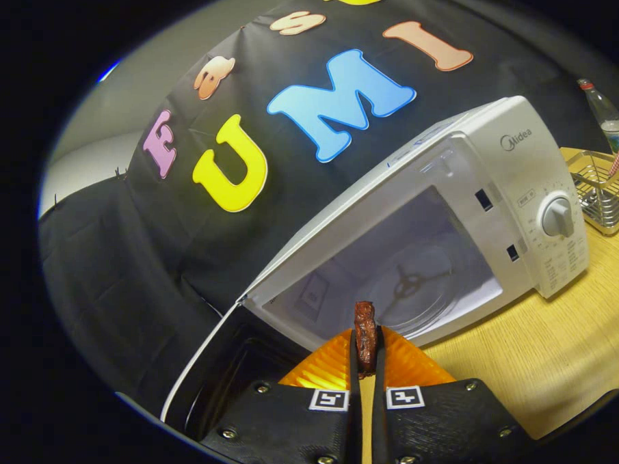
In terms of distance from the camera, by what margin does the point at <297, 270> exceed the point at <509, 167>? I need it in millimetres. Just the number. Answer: 116
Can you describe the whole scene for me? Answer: A gripper holds a small reddish-brown item in front of an open white microwave on a light wooden surface. Behind it hangs a black cloth decorated with large colourful letters. A wire basket and a bottle are partly visible at the right.
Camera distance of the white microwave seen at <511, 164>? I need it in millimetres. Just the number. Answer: 94
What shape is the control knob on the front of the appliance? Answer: The control knob is round.
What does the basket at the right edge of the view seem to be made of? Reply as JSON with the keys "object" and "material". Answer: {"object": "basket", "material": "metal wire"}
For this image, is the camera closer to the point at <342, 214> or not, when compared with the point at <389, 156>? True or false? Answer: true
